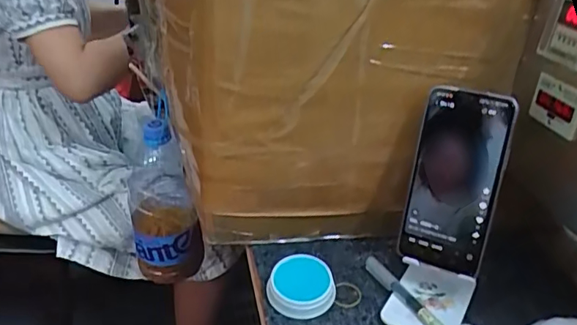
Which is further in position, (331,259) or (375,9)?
(331,259)

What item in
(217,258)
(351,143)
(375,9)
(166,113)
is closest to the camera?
(375,9)

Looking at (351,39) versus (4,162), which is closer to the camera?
(351,39)

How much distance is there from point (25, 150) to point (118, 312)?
42.3 cm

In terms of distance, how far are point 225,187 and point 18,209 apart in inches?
23.41

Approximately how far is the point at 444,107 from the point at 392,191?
120 millimetres

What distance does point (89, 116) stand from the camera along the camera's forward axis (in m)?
1.045

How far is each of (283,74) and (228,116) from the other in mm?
78

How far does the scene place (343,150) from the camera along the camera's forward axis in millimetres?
507

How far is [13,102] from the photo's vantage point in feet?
3.264

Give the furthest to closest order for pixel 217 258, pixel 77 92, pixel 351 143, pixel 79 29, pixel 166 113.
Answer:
pixel 77 92 → pixel 217 258 → pixel 79 29 → pixel 166 113 → pixel 351 143

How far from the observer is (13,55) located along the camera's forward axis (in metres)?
0.971

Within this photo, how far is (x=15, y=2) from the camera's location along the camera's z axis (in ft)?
2.867

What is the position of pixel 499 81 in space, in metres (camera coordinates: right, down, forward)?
(0.200, -0.077, 0.492)

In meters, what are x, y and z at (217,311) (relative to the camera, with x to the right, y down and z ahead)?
(-0.158, 0.332, 1.158)

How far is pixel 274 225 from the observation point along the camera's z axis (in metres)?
0.545

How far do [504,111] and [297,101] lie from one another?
0.179 metres

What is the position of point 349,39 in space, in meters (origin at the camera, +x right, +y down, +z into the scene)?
(0.054, -0.108, 0.458)

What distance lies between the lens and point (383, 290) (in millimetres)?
504

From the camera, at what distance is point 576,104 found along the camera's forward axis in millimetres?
417

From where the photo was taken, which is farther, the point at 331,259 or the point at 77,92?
the point at 77,92

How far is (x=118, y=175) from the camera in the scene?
982mm
